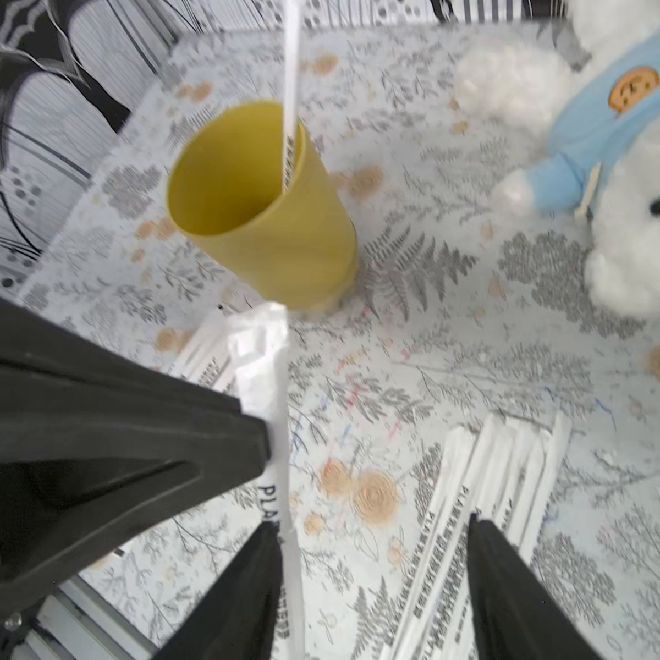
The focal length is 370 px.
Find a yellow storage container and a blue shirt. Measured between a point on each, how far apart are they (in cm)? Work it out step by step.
Yellow storage container: pixel (264, 230), depth ≈ 24.8 cm
Blue shirt: pixel (592, 130), depth ≈ 28.4 cm
Offset across the image ≈ 25.4 cm
Depth offset = 28.4 − 24.8 = 3.6 cm
Straight-line distance = √(offset across the image² + depth offset²) = √(25.4² + 3.6²) = 25.7 cm
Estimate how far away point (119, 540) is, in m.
0.097
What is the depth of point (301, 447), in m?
0.343
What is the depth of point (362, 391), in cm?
34.5
